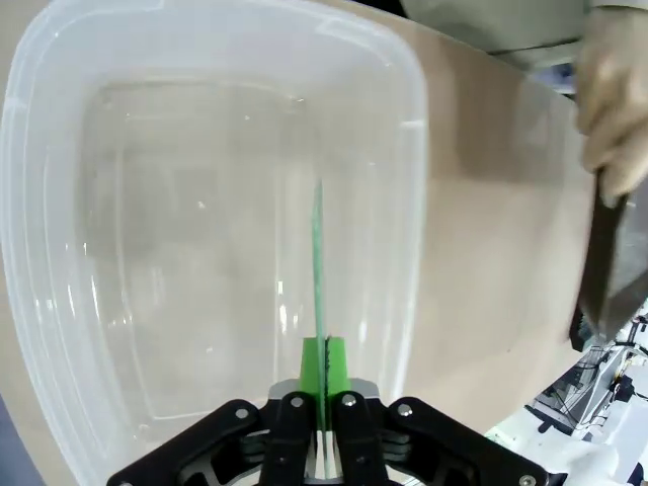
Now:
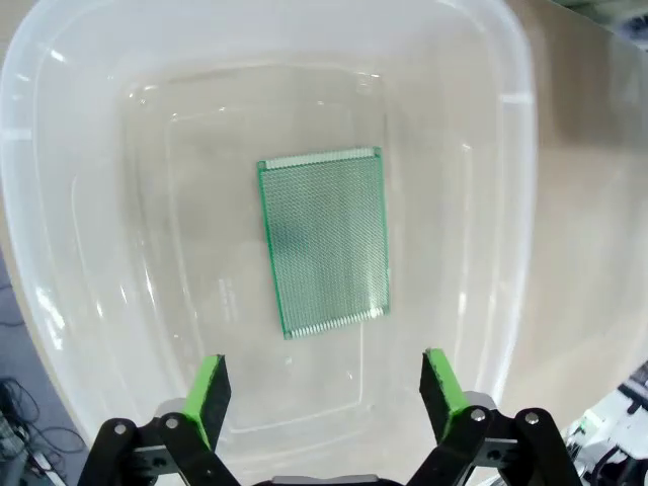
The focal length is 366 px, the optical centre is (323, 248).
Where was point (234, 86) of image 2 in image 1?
[182, 96]
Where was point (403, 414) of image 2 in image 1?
hidden
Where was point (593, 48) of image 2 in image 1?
[504, 90]
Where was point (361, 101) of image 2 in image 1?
[287, 121]
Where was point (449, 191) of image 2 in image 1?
[355, 205]
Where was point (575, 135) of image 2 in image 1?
[477, 165]
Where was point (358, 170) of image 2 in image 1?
[278, 179]
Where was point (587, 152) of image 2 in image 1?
[488, 181]
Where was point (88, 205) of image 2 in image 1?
[44, 185]
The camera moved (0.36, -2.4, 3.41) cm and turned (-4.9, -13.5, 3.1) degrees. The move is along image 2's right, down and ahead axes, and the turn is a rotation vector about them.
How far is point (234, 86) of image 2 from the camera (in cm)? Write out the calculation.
Same point in image 1: (182, 96)
Lens distortion: too large to triangulate
Depth ≈ 19.1 cm
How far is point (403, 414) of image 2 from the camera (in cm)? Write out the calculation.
Same point in image 1: hidden, so can't triangulate
Depth ≈ 30.8 cm
